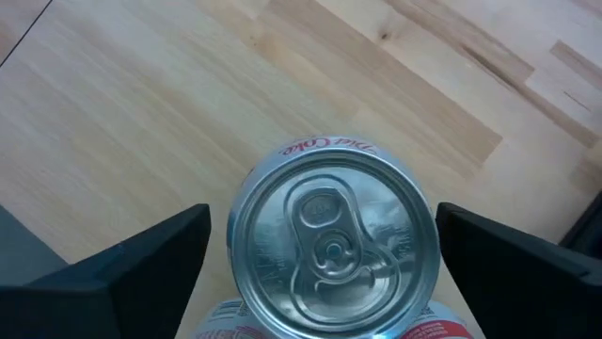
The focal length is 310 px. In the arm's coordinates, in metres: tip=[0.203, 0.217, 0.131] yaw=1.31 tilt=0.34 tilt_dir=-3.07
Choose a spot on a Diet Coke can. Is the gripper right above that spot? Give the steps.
Diet Coke can: at (331, 247)
Where the gripper would land: (327, 221)
Offset right in the picture ~ 0.002 m
Offset up in the picture ~ -0.005 m
Picture right, in the arm's axes = (cos(yaw), sin(yaw)) = (cos(1.31), sin(1.31)) = (0.258, 0.966)
Picture up, in the arm's axes = (-sin(yaw), cos(yaw)) = (-0.966, 0.258)
Move = offset right * picture right + offset up * picture up = 0.002 * (0.258, 0.966) + (-0.005) * (-0.966, 0.258) = (0.005, 0.001) m
Target = tip + move = (0.203, 0.217) + (0.005, 0.001) = (0.208, 0.218) m
Length of the move = sqrt(0.005**2 + 0.001**2) = 0.005 m
Lined up (within 0.02 m)? 0.005 < 0.02, so yes
